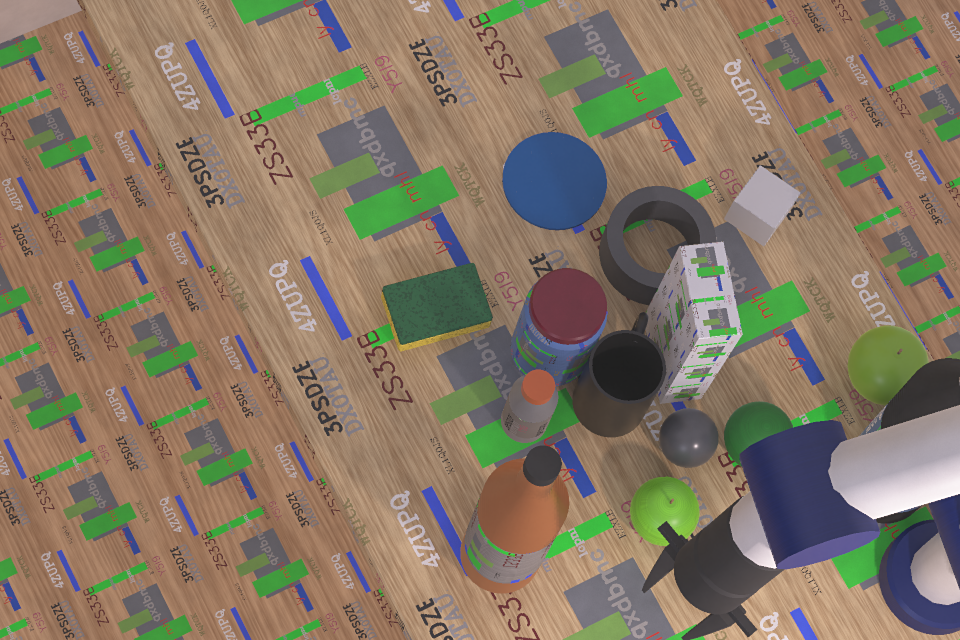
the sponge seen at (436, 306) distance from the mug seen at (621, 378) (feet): 0.6
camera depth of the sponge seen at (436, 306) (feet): 7.2
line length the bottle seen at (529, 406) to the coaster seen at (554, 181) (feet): 0.9
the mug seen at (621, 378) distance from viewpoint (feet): 7.3
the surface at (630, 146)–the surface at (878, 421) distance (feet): 1.3
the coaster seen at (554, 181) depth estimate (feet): 7.5
